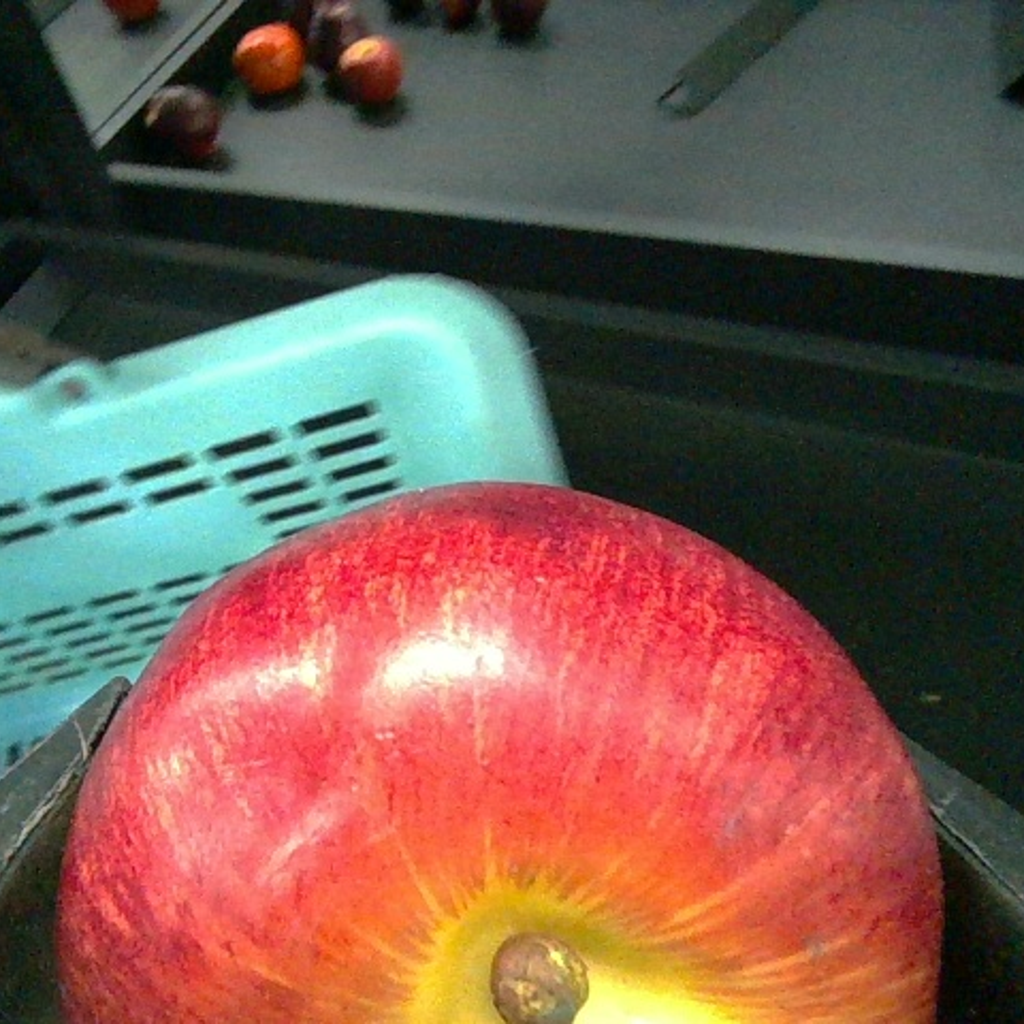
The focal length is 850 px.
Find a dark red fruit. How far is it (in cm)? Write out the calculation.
Location: (180, 116)
Opposite edges: (155, 95), (217, 141)
Size in pixels = √((217 − 155)² + (141 − 95)²) = 77 px
Actual size ≈ 8.9 cm
Depth = focal length × actual size ÷ size in pixels = 850 × 8.9 ÷ 77 = 98.2 cm
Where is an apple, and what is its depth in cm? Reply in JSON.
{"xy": [493, 752], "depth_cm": 6.0}
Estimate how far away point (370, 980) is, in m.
0.061
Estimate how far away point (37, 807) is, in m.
0.072
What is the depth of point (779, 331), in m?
0.640
